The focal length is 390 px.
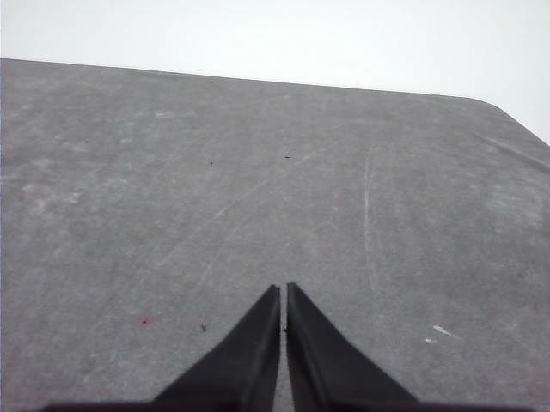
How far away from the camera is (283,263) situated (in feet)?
0.99

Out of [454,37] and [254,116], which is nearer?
[254,116]

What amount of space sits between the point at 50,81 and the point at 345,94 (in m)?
0.47

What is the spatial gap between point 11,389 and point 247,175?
0.27 m

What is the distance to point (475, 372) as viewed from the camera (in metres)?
0.24

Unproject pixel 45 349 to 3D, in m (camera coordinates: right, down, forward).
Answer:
(-0.136, 0.083, 0.224)

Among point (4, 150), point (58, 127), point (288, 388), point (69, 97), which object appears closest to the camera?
point (288, 388)

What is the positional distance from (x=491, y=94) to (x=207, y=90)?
1.674 feet

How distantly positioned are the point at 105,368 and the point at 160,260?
90 mm

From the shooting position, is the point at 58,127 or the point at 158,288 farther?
the point at 58,127

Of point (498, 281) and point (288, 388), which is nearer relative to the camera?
point (288, 388)

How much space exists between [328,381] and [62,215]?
0.32 m

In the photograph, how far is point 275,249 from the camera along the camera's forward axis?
1.033 ft

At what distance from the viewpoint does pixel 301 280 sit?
28.8 centimetres

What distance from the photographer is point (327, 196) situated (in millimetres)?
390

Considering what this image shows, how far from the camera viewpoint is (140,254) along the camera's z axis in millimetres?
296

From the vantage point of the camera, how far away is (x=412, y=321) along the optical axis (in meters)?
0.27

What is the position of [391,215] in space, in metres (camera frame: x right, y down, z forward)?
(0.104, 0.010, 0.371)

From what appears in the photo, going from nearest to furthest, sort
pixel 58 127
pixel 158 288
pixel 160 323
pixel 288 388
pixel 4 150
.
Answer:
pixel 288 388, pixel 160 323, pixel 158 288, pixel 4 150, pixel 58 127

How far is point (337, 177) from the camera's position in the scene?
0.42m

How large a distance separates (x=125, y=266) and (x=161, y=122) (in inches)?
10.62

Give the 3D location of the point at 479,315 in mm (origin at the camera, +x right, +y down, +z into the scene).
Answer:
(140, 78, 276)

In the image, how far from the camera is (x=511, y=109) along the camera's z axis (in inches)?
28.67
